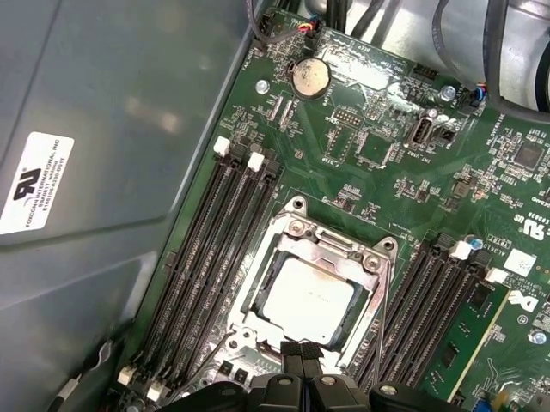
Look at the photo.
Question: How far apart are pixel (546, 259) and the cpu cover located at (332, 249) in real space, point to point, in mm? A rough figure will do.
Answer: It comes to 114 mm.

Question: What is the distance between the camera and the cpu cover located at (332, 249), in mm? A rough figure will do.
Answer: 189 mm or so.

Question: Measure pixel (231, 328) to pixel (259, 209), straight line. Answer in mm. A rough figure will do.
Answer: My estimate is 73 mm.

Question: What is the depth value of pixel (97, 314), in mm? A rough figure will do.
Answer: I'd say 173 mm.

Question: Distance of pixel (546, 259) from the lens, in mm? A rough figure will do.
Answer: About 180 mm from the camera.

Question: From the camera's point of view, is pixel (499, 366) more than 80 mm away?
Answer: Yes.

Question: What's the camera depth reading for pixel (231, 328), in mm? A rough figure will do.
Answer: The camera is 203 mm from pixel (231, 328).

